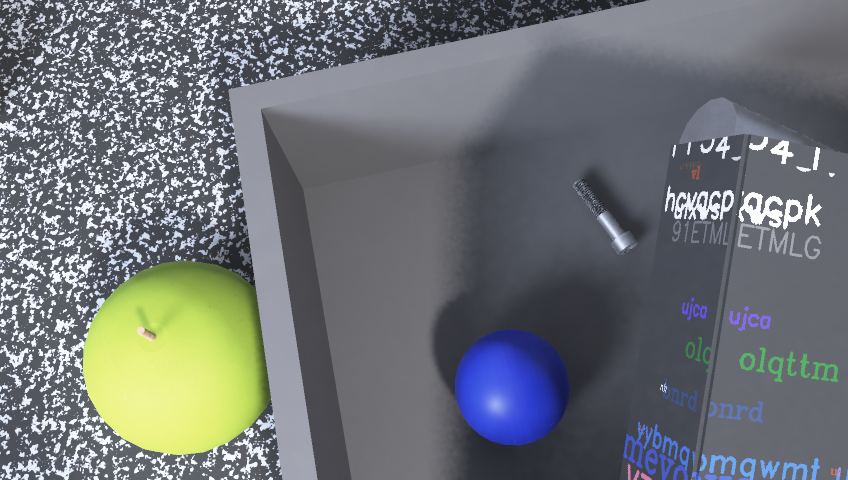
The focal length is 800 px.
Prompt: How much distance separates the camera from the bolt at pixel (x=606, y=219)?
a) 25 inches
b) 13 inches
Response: b) 13 inches

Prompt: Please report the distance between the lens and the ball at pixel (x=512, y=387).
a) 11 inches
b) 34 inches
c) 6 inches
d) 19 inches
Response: a) 11 inches

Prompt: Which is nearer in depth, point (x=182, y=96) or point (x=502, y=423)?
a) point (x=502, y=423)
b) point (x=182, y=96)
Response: a) point (x=502, y=423)

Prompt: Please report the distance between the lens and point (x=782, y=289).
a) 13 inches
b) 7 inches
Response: b) 7 inches

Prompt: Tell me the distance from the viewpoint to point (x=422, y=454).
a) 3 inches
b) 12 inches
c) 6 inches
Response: b) 12 inches

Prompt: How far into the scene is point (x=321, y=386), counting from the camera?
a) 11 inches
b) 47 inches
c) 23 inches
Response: a) 11 inches

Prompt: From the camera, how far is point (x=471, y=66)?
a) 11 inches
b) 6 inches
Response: a) 11 inches

